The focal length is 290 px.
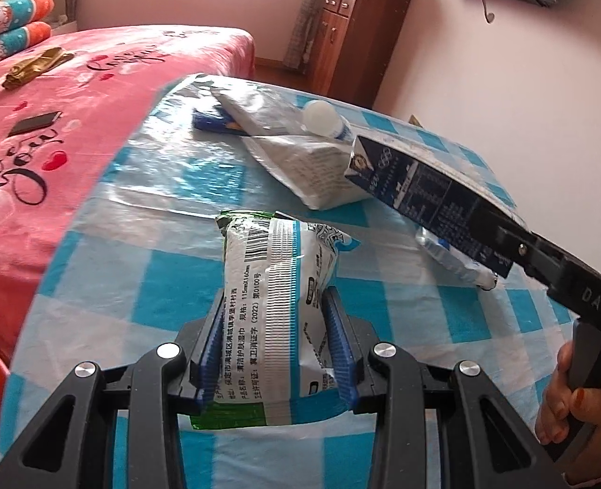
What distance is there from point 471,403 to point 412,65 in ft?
4.996

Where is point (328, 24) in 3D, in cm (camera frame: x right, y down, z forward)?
(22.4, -147.9, 154.2)

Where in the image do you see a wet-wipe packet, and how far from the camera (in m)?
[277, 292], 0.101 m

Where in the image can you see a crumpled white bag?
(305, 165)

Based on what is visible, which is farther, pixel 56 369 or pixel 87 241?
pixel 87 241

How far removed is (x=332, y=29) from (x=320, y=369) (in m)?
1.977

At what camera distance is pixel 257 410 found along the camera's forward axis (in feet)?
0.306

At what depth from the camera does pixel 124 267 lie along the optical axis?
16.1cm

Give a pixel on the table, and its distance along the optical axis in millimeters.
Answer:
(103, 273), 152 millimeters

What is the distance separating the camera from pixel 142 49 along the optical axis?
2.518 ft

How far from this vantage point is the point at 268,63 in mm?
2256

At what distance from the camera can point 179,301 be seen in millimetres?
161

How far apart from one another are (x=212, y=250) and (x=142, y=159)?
121mm

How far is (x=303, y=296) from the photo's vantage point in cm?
10.2

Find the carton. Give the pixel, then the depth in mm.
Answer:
(423, 193), 163 mm

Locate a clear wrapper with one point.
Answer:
(456,259)

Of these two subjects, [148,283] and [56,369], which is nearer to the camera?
[56,369]

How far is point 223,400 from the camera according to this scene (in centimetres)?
9.1

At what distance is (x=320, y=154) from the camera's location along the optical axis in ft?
0.753

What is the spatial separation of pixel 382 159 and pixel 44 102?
2.642ft

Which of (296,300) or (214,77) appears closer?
(296,300)

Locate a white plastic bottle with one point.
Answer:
[324, 123]

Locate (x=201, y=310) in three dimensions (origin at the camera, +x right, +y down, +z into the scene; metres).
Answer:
(-0.058, 0.040, 0.162)
